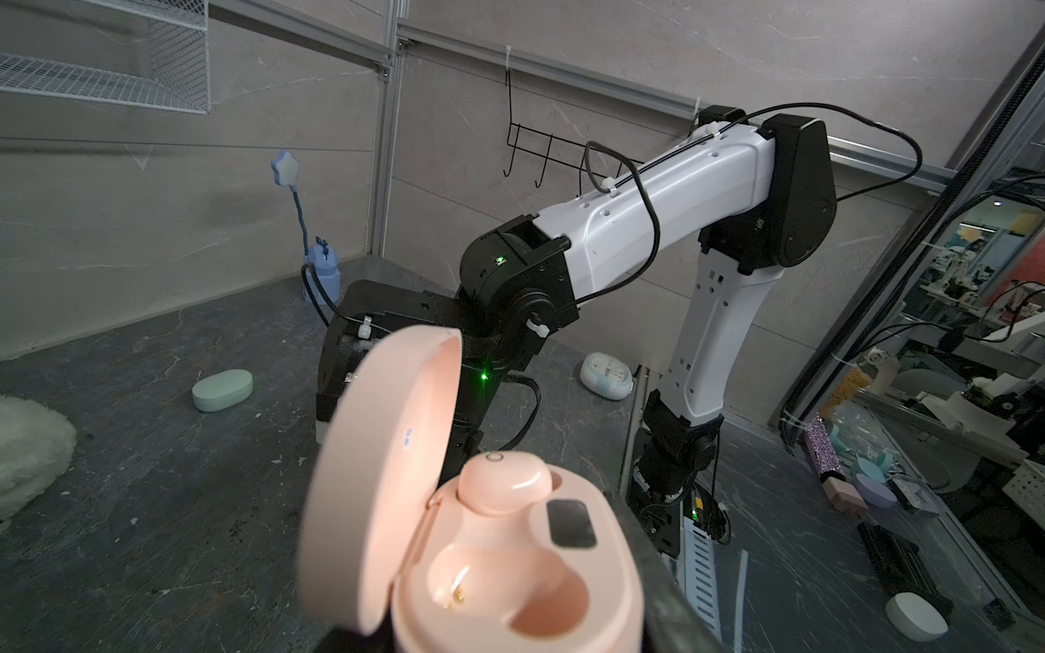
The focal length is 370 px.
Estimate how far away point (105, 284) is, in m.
0.51
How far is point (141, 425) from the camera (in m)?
0.40
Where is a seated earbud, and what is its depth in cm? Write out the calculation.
Location: (504, 480)
Endpoints: (456, 486), (551, 480)
Span in the image = sqrt((551 - 456)**2 + (486 - 480)**2) = 95 px
Physical span ~ 2.1 cm
Distance from the camera = focal length * physical span / span in the image = 370 * 2.1 / 95 = 8.2 cm
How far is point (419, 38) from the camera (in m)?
0.76
